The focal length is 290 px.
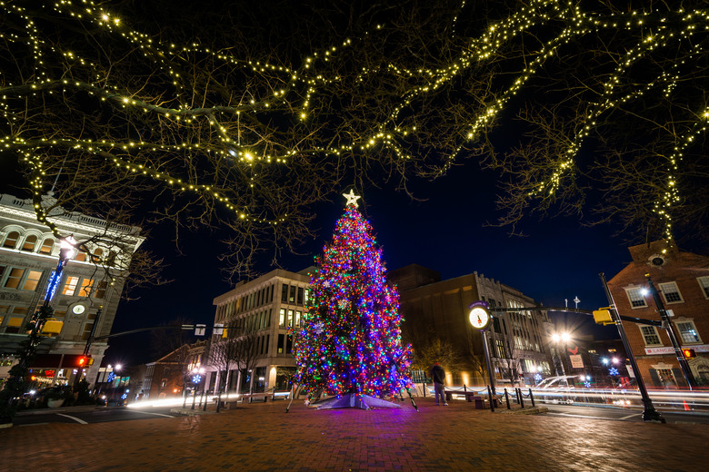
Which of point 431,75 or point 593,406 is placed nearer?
point 431,75

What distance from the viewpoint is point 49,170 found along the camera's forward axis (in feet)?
25.0

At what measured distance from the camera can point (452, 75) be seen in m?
6.12

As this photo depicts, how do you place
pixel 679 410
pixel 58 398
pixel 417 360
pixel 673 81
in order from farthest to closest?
pixel 417 360
pixel 58 398
pixel 679 410
pixel 673 81

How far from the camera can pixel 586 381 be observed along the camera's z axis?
34781 millimetres

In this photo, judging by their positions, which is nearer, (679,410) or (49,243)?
(679,410)

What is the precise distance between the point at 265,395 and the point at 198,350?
43246 millimetres

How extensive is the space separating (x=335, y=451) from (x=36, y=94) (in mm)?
9656

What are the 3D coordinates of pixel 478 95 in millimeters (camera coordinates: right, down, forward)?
(2852, -3228, 6723)

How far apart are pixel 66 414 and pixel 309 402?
12419 mm

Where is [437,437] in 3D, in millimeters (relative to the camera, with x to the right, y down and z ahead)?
(1793, 4340, 6305)

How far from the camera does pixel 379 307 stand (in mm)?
14062

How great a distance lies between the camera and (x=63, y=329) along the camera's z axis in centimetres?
2881

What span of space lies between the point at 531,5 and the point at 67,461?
11.2m

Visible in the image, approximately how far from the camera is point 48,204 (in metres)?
26.7

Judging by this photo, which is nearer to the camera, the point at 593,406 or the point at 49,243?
the point at 593,406

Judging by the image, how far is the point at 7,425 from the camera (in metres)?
9.41

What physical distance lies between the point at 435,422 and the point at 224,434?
570 cm

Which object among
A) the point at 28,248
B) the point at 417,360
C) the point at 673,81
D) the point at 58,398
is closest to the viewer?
the point at 673,81

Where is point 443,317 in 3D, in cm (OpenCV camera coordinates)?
(1550, 1423, 5116)

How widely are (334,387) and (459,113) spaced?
37.9 feet

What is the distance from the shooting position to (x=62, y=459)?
514 centimetres

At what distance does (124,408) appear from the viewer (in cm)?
1939
